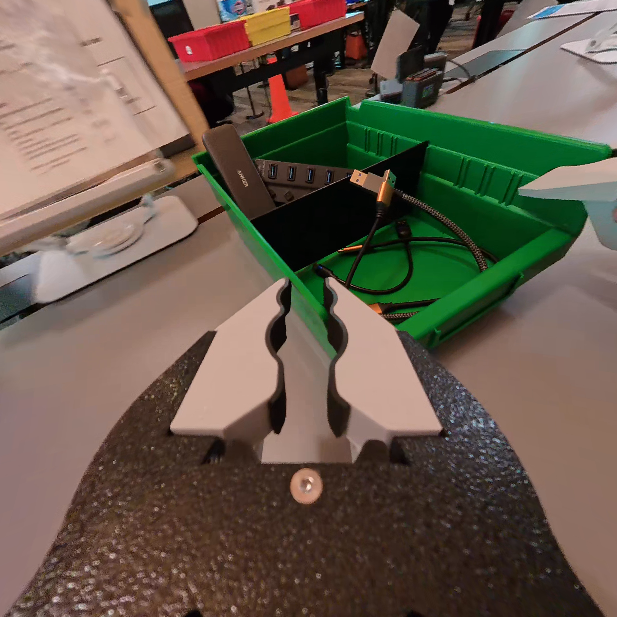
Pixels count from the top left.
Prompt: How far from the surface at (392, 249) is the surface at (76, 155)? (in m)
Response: The vector from the surface at (76, 155) to the surface at (392, 249) has a length of 0.334 m.

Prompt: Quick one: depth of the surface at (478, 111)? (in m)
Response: The depth of the surface at (478, 111) is 0.493 m.

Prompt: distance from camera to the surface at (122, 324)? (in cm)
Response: The depth of the surface at (122, 324) is 28.6 cm.

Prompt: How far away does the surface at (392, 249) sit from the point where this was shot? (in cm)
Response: Along the camera's viewing axis, the surface at (392, 249) is 28.3 cm out.

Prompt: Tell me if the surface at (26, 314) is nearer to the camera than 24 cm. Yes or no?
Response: No.

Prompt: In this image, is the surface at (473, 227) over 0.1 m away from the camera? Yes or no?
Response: Yes.

